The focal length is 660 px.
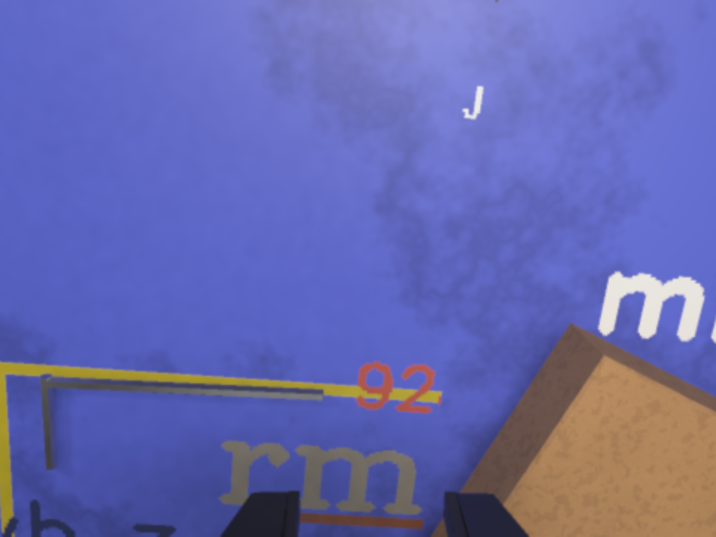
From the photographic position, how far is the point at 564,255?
0.549 feet

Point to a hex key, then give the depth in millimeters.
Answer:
(148, 387), 168 millimeters

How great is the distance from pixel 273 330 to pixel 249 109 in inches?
2.18

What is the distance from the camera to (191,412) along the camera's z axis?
174mm

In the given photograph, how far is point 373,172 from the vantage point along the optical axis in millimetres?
159

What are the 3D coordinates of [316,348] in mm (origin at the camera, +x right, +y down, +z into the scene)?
(-11, 21, 171)

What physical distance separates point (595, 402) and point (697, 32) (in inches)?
3.49

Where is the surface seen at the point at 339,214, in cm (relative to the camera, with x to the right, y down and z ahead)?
(-0.5, -1.3, 16.1)

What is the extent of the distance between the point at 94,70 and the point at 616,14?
120 millimetres

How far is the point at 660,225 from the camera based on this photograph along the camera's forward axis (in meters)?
0.17

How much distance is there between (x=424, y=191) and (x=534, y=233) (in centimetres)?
3.0

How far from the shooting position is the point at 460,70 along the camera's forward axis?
0.503 ft

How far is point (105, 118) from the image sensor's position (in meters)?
0.15

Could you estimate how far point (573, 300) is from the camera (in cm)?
17.1

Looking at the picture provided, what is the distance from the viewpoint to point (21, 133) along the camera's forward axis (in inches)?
5.97
